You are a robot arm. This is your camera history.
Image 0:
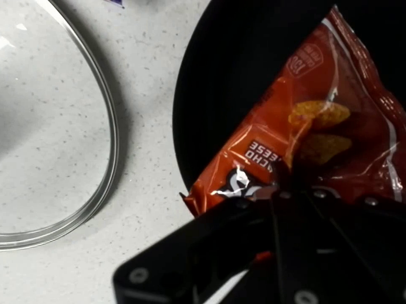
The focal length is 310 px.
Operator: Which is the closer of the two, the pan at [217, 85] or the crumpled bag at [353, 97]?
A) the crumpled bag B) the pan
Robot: A) the crumpled bag
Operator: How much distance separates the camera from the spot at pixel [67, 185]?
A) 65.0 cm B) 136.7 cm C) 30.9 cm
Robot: C) 30.9 cm
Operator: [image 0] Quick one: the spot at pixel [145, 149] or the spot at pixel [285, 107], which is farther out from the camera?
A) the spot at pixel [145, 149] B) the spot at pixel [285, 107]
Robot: A) the spot at pixel [145, 149]
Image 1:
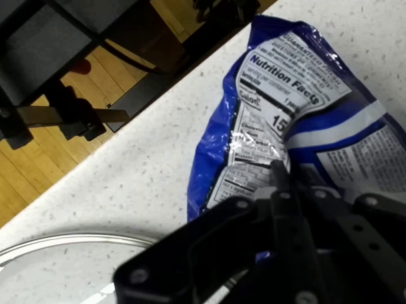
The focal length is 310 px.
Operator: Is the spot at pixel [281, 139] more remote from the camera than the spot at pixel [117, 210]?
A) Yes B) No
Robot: B) No
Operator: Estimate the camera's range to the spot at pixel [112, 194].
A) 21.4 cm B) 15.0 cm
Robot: A) 21.4 cm
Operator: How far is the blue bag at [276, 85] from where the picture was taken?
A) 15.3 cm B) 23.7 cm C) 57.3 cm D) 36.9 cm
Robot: A) 15.3 cm
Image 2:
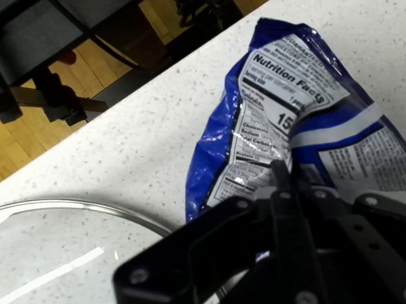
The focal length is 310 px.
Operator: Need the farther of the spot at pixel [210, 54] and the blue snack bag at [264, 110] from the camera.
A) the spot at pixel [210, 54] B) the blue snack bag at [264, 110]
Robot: A) the spot at pixel [210, 54]
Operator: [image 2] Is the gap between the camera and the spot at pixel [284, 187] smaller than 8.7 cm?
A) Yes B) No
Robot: B) No
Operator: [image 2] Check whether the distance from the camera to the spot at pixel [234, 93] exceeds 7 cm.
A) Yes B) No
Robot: A) Yes
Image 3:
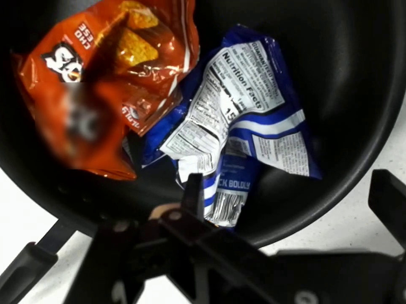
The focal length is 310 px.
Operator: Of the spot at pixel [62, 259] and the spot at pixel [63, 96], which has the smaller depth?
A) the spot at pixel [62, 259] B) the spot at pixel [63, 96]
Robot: B) the spot at pixel [63, 96]
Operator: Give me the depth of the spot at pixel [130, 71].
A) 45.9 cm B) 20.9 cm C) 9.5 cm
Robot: B) 20.9 cm
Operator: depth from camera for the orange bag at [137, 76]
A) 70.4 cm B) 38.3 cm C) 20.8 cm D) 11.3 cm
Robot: C) 20.8 cm
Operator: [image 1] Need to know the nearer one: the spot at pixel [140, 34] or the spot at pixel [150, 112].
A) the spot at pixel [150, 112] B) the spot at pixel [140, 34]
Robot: A) the spot at pixel [150, 112]
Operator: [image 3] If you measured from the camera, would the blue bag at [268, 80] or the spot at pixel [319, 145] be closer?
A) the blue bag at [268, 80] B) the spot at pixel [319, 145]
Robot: A) the blue bag at [268, 80]
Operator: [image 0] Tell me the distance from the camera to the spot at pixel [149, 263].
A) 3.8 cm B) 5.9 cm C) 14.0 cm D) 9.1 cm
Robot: D) 9.1 cm
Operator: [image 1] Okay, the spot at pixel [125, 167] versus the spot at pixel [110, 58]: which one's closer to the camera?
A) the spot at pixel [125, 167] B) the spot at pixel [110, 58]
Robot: A) the spot at pixel [125, 167]
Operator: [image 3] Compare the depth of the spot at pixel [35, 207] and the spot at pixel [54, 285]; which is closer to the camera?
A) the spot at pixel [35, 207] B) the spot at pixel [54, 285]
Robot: A) the spot at pixel [35, 207]
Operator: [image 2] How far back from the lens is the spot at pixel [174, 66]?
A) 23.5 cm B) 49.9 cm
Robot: A) 23.5 cm
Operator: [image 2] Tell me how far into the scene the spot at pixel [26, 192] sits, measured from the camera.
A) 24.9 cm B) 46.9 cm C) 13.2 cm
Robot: A) 24.9 cm
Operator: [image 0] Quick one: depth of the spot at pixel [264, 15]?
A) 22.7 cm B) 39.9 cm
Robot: A) 22.7 cm
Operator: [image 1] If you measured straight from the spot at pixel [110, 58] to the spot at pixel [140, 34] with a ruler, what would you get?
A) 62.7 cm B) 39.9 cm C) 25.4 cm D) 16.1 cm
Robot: A) 62.7 cm
